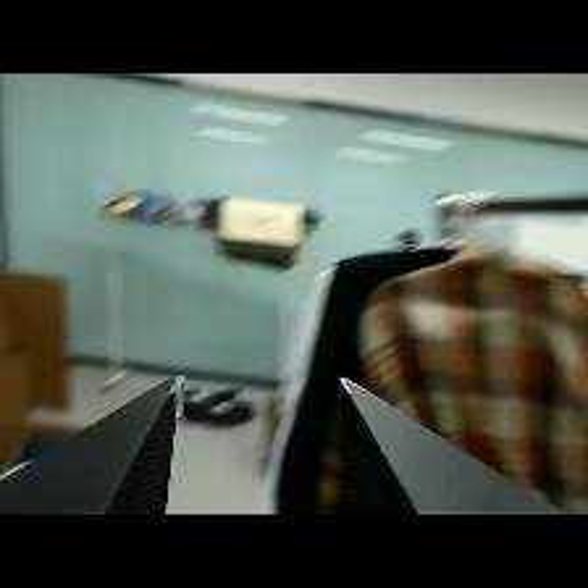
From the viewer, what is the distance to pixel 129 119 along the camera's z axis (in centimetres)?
402.2

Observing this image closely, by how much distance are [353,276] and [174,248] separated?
11.348 ft

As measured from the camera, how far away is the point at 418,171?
3992 mm

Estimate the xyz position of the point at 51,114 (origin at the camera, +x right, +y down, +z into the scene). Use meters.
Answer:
(-1.364, -1.416, 4.035)

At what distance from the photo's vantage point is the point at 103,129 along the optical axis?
404.3cm

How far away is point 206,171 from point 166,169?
270 mm

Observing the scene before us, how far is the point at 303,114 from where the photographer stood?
155.71 inches

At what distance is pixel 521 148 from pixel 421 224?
2.595ft

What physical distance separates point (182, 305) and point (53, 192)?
3.886ft

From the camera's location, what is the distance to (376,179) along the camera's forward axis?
13.147 ft

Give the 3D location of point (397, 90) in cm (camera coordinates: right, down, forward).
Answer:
(92.6, -152.9, 391.6)

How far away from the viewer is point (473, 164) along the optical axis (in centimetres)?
397.7

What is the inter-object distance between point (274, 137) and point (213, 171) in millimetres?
460

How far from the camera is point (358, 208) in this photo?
4.045 meters

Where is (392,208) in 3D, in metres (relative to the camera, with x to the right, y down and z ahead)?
(0.921, -0.786, 4.038)

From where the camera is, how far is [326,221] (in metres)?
4.071

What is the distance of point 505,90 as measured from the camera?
153.94 inches

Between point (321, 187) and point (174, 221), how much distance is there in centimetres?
102.0
